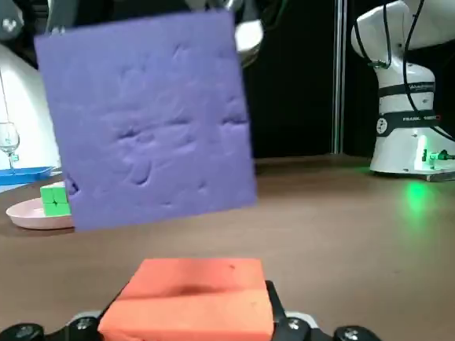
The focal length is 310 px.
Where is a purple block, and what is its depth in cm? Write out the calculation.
Position in the image: (149, 119)
Opposite edges: (132, 19), (164, 218)
Span in the image = sqrt((164 - 132)**2 + (218 - 19)**2) = 202 px
Real span ~ 5.8 cm
Depth = focal length * real span / span in the image = 310 * 5.8 / 202 = 8.9 cm
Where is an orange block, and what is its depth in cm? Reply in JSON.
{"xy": [188, 314], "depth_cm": 10.9}
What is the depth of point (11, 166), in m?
1.10
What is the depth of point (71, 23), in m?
0.13
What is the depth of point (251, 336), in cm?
9.9
